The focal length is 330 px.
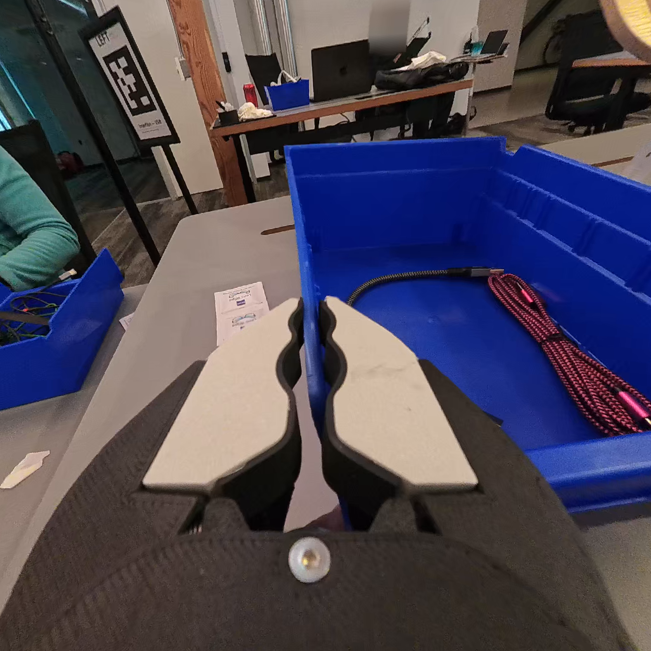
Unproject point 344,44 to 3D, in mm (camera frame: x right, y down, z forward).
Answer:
(83, -1329, 1595)

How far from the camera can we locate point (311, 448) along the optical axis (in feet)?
0.69

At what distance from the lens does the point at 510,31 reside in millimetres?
4480

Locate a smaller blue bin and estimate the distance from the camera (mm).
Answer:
(15, 378), 410 mm

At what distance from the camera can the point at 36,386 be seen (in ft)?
1.40

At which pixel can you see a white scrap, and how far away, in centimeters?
(23,469), 35.8 centimeters

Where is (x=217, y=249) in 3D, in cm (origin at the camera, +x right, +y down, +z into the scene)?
(-16.2, -11.1, 48.5)

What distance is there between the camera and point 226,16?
117.84 inches

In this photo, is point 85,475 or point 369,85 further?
point 369,85

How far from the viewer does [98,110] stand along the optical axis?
411.0 cm

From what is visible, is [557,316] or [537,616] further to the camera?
[557,316]

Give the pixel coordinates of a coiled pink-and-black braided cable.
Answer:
(577, 361)

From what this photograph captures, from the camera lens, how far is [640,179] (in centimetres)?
35.0

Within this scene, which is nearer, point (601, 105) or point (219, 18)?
point (601, 105)

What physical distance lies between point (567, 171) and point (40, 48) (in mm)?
6062

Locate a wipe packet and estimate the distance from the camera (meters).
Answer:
(240, 310), 0.348 meters

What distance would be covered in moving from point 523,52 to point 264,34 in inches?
157.03

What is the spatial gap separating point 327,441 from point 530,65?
7102 millimetres

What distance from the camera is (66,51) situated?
3.60 meters

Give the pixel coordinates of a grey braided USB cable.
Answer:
(401, 277)

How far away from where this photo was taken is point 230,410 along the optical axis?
77 mm

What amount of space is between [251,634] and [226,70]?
412.0 centimetres

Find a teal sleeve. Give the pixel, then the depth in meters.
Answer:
(9, 193), 0.688 meters
